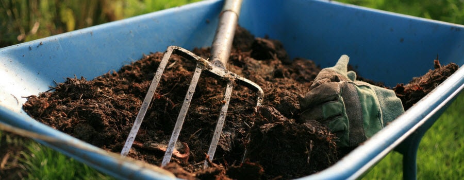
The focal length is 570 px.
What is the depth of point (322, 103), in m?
1.13
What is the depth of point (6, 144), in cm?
158.5
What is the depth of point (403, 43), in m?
1.45
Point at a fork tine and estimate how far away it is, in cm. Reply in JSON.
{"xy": [146, 102], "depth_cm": 108.5}
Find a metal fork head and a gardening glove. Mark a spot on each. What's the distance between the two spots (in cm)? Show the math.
Metal fork head: at (188, 99), depth ≈ 111.2 cm
Gardening glove: at (349, 104), depth ≈ 113.5 cm
Difference in the image plane ≈ 31.7 cm
Depth difference = 113.5 - 111.2 = 2.3 cm
Total distance = √(difference in the image plane² + depth difference²) = √(31.7² + 2.3²) = 31.8 cm
